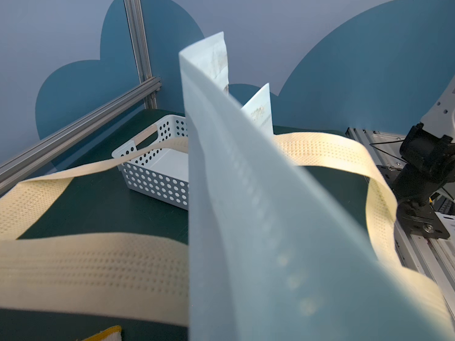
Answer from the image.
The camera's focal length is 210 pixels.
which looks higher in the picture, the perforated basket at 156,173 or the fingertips the perforated basket at 156,173
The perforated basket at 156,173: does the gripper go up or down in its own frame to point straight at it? down
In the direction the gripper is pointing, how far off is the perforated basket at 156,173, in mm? 263 mm
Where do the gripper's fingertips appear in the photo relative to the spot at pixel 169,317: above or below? above
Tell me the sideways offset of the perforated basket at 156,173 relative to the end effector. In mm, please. left 113 mm
